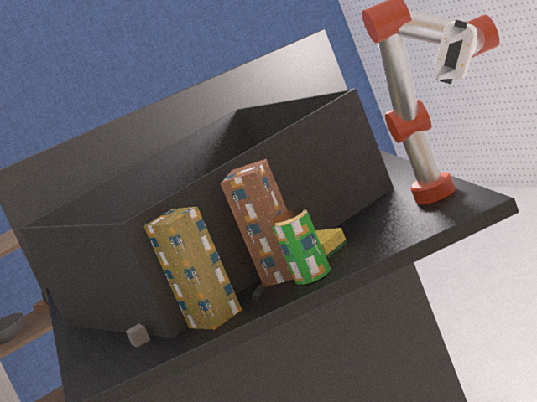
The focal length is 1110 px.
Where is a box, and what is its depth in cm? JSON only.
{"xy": [257, 216], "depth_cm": 193.6}
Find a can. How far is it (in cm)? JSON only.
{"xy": [300, 246], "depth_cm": 187.9}
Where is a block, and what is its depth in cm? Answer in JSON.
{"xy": [138, 335], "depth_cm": 194.4}
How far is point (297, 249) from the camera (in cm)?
188.1
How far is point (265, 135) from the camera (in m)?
2.477
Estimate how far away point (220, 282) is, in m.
1.888
